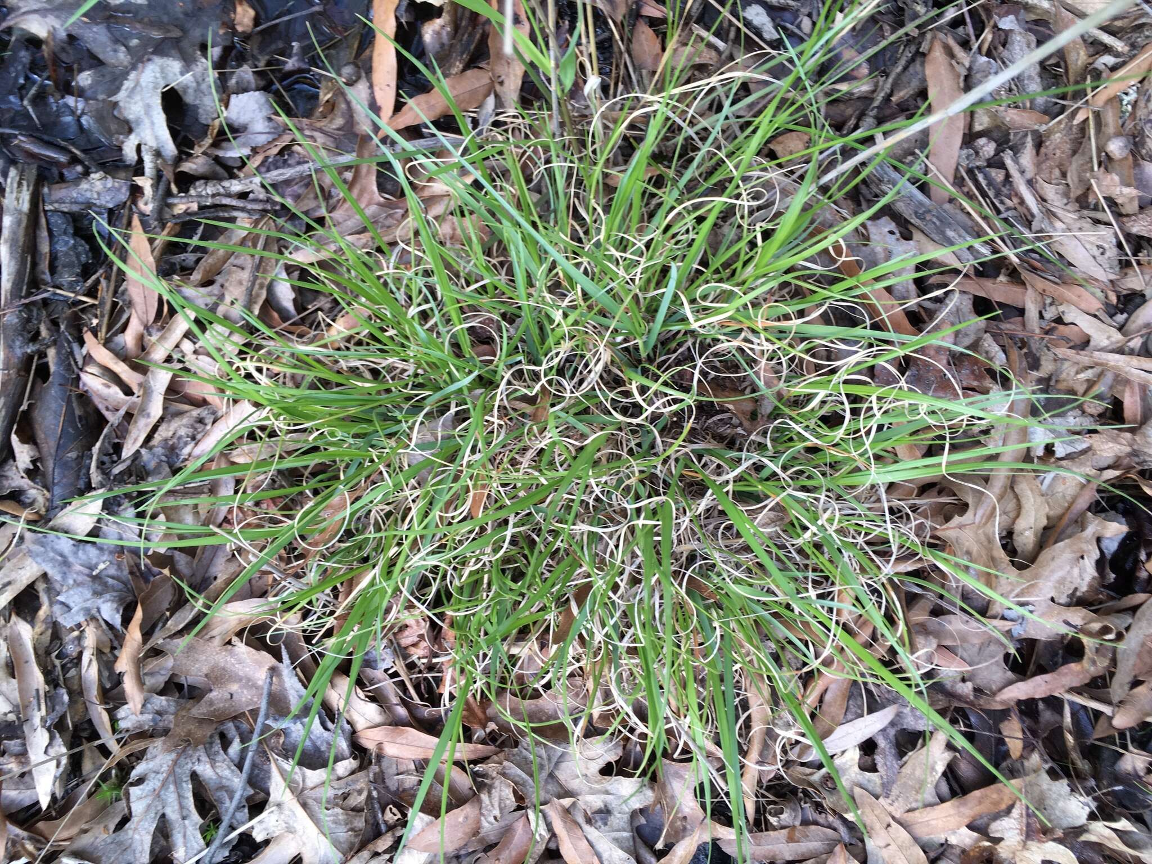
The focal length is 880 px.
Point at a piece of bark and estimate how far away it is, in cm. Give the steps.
Pixel: (924, 212)
Edges: (870, 170), (981, 256)
Size in the image = sqrt((981 - 870)^2 + (256 - 170)^2) = 140 px
Real size ≈ 7.7 cm
Distance = focal length * real size / size in the image = 880 * 7.7 / 140 = 48.4 cm
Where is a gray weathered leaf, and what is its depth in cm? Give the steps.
Pixel: (83, 577)
Edges: (29, 536), (124, 608)
Size in the image = sqrt((124 - 29)^2 + (608 - 536)^2) = 119 px
Real size ≈ 6.6 cm
Distance = focal length * real size / size in the image = 880 * 6.6 / 119 = 48.8 cm
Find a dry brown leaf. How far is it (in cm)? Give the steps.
Pixel: (34, 707)
Edges: (15, 615), (47, 806)
Size in the image = sqrt((47 - 15)^2 + (806 - 615)^2) = 194 px
Real size ≈ 10.7 cm
Distance = focal length * real size / size in the image = 880 * 10.7 / 194 = 48.5 cm
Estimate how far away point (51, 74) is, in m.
0.494
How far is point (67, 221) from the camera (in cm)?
50.1
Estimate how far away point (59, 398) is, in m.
0.500
